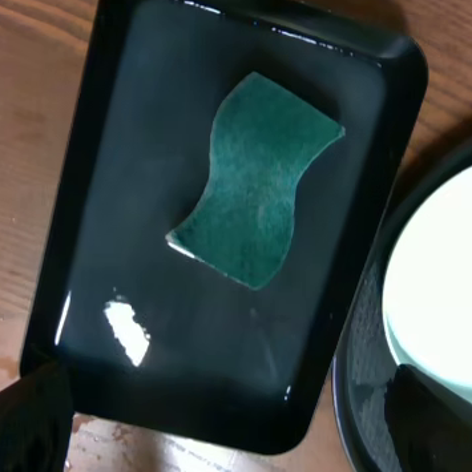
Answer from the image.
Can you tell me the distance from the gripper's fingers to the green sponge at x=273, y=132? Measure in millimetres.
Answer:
186 millimetres
